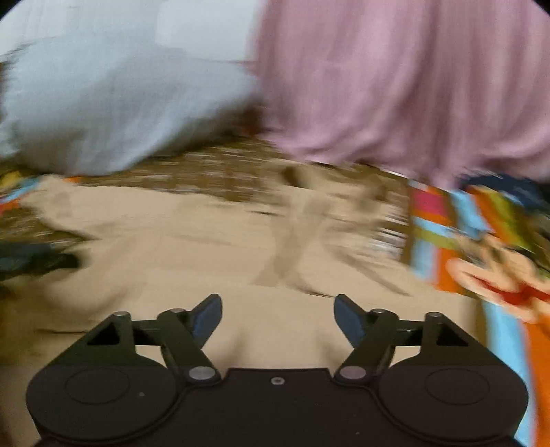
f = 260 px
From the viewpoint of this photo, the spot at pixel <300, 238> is 39.4 centimeters away.
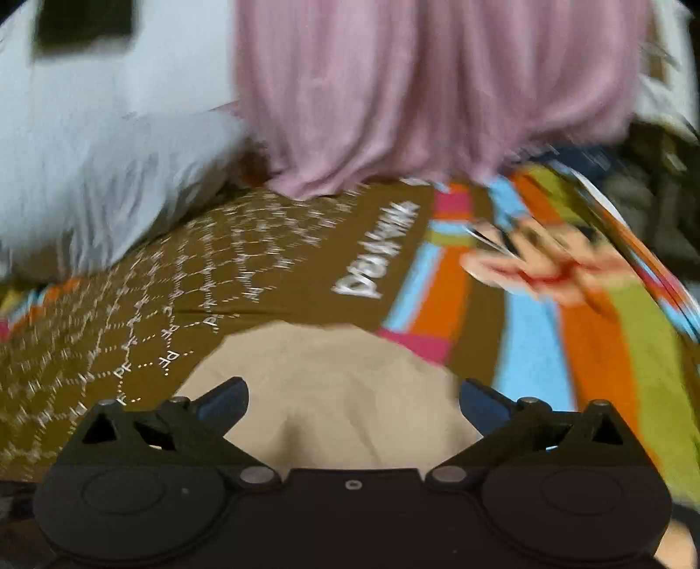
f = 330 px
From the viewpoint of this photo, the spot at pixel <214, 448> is 6.1 centimeters away.
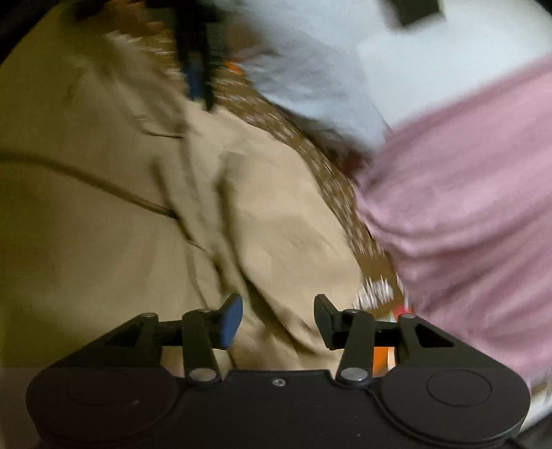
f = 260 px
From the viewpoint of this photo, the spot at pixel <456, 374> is 4.7 centimeters away.
